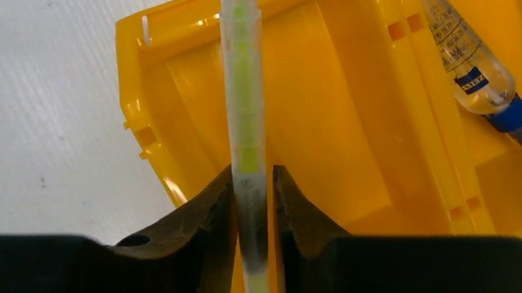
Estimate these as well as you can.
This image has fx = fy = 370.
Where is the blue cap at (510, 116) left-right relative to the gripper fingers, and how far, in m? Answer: Something like 0.149 metres right.
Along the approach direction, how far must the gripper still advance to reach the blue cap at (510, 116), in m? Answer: Something like 0.065 metres.
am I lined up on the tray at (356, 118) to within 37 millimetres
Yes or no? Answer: No
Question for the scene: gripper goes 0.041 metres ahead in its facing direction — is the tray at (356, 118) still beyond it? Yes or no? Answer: Yes
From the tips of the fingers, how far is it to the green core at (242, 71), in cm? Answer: The fingertips are 6.2 centimetres from the green core at (242, 71).
